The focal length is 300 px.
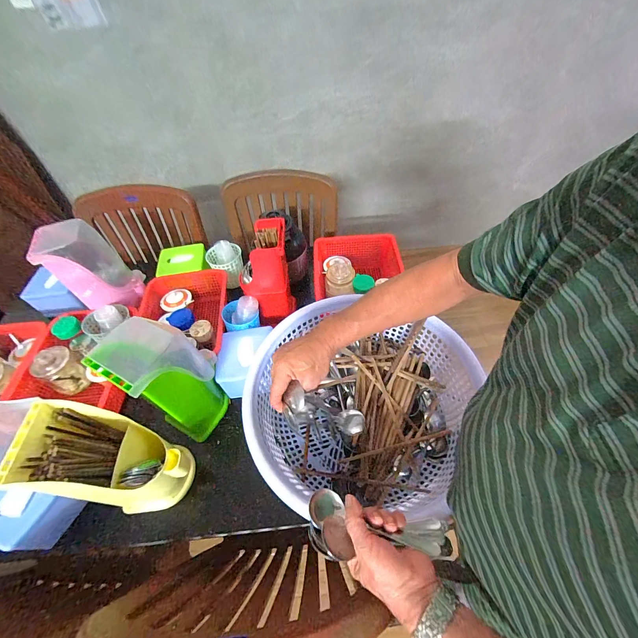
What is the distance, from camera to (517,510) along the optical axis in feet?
0.81

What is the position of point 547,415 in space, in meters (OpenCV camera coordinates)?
(0.186, 0.078, 0.240)

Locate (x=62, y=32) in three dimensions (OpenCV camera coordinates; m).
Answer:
(-0.837, -0.938, 0.957)

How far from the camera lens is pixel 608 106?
3.975ft

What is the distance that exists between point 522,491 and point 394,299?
0.26 m

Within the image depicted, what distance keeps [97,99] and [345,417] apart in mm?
1565

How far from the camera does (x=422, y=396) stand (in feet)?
2.16

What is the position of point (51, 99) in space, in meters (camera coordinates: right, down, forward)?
(-1.034, -0.850, 1.135)

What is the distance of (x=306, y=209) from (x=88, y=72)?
3.196ft

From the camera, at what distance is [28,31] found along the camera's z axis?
966 mm

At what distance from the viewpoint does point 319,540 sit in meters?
0.36

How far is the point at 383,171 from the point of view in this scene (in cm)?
144.2

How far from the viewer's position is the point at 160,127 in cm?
135.2

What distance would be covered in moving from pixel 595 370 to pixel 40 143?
1.88 metres

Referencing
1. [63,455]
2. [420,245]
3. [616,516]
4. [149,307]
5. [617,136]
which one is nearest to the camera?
[616,516]

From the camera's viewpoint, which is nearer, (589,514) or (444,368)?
(589,514)

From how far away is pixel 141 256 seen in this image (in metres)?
1.03

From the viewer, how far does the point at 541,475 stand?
0.23m

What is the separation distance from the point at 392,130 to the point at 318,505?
1473 mm

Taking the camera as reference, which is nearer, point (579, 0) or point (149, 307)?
point (149, 307)

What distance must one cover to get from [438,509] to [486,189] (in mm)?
1639

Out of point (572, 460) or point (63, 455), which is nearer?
point (572, 460)

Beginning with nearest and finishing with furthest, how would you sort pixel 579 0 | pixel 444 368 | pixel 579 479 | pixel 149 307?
pixel 579 479
pixel 444 368
pixel 149 307
pixel 579 0
